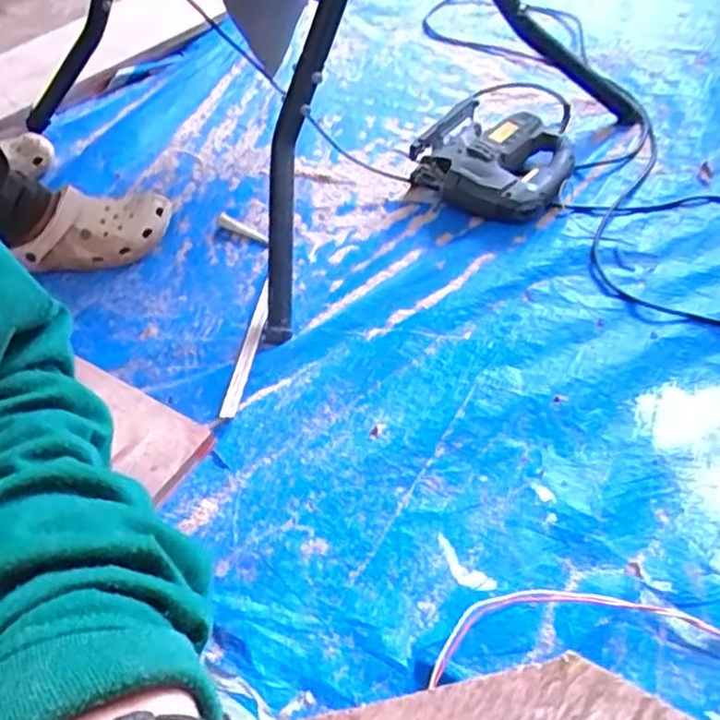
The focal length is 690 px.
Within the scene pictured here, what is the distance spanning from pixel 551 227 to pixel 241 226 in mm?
463

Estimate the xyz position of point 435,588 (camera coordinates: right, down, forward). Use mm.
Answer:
(72, 219, 665)

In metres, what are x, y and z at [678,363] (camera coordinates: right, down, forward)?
(0.381, 0.004, 0.830)

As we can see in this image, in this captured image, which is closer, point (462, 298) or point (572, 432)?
point (572, 432)

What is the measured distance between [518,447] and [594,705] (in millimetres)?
532

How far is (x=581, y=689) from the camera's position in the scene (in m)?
0.246

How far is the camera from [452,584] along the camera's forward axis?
0.663 m

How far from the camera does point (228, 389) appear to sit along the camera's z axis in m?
0.841

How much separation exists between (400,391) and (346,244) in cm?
29.9

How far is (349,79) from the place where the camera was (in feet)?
4.699

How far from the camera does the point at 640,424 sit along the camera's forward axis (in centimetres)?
77.8

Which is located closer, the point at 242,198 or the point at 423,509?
the point at 423,509

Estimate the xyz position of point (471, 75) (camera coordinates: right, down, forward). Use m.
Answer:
(0.228, -0.584, 1.426)

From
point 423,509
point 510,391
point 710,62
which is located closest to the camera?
point 423,509

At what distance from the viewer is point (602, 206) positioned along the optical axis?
105.0cm

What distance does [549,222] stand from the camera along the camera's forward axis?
101.7 centimetres

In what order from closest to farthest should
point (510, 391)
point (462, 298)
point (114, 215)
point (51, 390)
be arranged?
point (51, 390) → point (510, 391) → point (462, 298) → point (114, 215)

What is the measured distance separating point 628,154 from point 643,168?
0.069 metres

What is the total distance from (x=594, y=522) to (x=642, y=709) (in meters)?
0.476

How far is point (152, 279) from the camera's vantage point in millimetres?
1001

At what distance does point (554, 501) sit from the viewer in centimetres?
70.3

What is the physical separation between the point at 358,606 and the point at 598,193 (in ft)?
2.461
